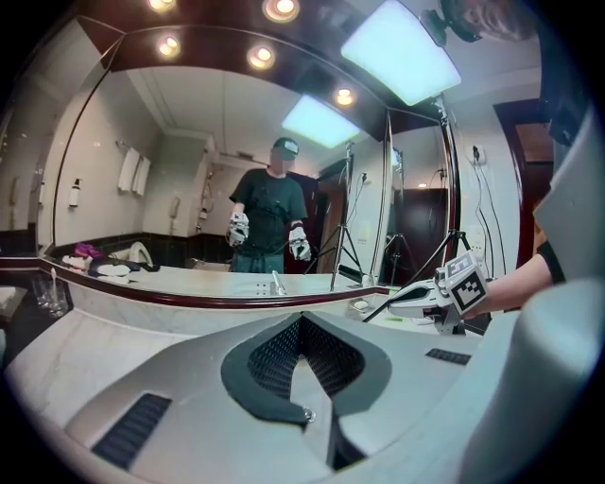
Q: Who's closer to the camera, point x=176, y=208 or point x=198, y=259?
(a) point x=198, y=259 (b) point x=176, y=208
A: (b)
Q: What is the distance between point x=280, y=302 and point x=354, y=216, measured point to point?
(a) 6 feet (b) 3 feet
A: (b)
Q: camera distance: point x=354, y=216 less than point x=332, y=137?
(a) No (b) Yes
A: (a)
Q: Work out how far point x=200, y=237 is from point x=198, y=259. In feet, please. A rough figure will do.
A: 1 foot.
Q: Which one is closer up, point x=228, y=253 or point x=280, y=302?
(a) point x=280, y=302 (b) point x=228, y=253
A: (a)
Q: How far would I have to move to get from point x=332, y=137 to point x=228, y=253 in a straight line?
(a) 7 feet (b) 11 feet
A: (a)
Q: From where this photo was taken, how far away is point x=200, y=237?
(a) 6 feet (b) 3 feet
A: (a)
